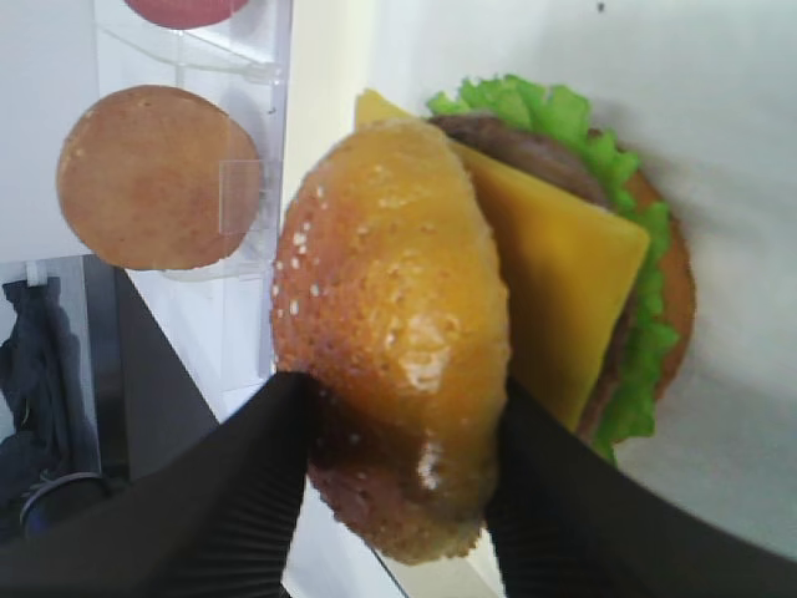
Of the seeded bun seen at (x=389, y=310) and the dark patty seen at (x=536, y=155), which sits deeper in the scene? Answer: The dark patty
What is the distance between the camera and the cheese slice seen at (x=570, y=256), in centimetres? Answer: 11.3 centimetres
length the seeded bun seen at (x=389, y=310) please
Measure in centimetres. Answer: 7.8 centimetres
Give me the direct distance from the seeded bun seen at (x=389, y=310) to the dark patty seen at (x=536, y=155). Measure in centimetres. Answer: 5.2 centimetres
